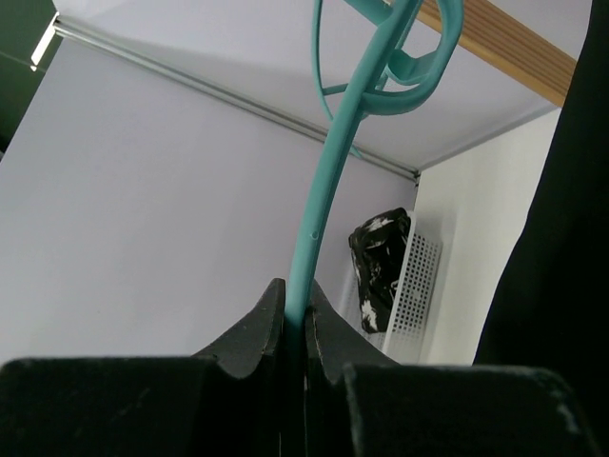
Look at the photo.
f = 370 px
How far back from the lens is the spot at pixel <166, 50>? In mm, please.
About 835 millimeters
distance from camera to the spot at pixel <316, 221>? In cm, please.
About 10 centimeters
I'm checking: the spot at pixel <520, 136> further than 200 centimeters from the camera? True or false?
False
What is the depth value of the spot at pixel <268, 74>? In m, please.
About 0.82 meters
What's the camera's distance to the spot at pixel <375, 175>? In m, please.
About 1.06 meters
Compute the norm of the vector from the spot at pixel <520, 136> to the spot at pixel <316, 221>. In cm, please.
About 75 centimeters
